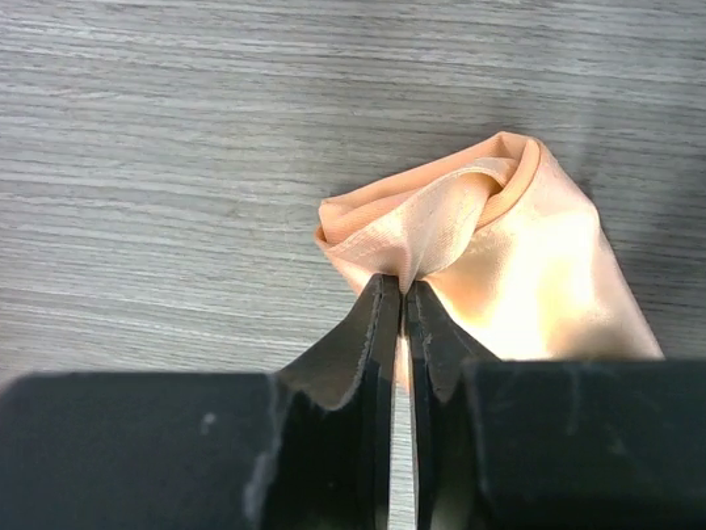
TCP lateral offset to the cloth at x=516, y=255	3.3cm to the right.
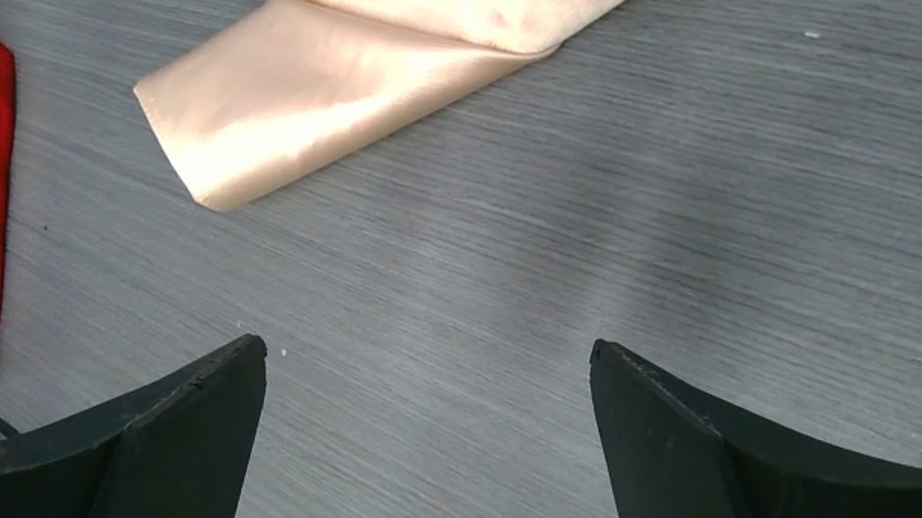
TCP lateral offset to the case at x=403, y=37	1.1cm to the left.
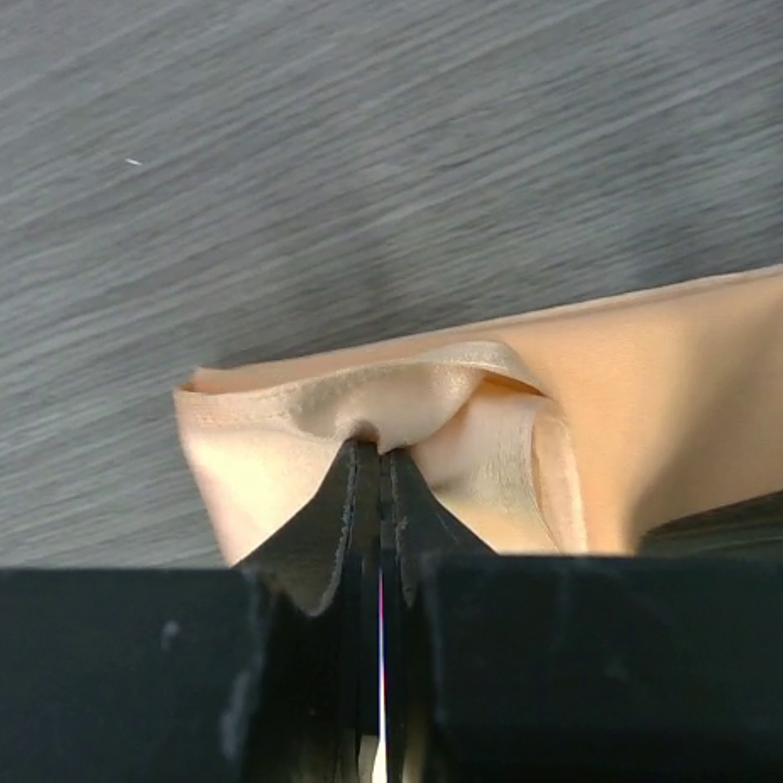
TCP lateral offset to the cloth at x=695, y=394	7.1cm to the right.
